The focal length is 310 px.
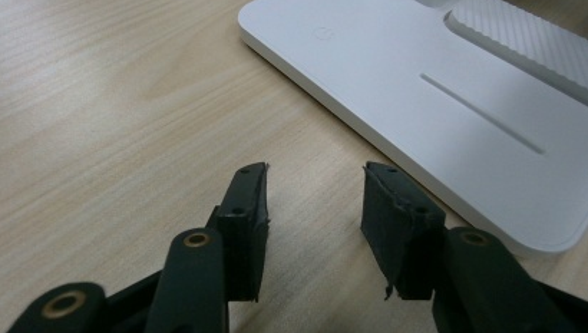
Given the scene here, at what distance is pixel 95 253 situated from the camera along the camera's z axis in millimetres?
102

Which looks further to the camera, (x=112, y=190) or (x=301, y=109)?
(x=301, y=109)

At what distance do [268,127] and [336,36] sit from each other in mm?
56

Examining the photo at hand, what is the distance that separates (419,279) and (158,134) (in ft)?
0.362

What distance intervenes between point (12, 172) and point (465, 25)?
204mm

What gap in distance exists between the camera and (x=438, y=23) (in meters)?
0.157

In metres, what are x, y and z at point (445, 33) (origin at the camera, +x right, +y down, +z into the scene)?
(0.075, -0.065, 0.153)

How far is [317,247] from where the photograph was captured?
4.26 inches

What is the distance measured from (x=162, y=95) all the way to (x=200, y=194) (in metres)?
0.056

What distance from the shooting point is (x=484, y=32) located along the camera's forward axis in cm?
14.7

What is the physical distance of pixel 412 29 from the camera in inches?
6.06

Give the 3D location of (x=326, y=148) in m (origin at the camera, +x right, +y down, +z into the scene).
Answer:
(0.013, -0.008, 0.131)

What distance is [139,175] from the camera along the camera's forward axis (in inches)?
4.66

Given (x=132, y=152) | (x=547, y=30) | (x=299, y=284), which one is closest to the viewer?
(x=299, y=284)

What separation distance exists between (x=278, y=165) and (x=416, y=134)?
54 millimetres

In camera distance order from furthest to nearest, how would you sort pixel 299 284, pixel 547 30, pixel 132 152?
pixel 547 30 > pixel 132 152 > pixel 299 284

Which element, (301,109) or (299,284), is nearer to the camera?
(299,284)

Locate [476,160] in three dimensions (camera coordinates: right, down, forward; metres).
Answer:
(0.067, -0.002, 0.114)

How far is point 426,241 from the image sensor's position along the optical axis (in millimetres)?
71

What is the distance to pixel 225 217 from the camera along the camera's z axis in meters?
0.068

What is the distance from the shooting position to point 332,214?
0.378ft

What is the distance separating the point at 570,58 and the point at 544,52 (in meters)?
0.011

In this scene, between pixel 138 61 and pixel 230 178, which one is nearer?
pixel 230 178
